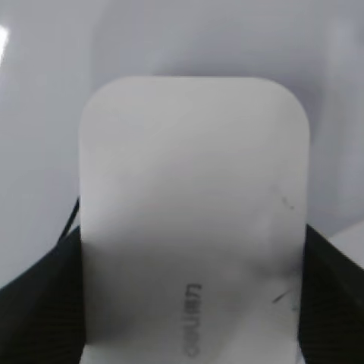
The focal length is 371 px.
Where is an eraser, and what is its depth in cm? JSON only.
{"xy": [193, 197], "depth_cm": 9.8}
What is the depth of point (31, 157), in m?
0.148
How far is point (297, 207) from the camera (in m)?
0.099
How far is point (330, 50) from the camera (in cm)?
12.8
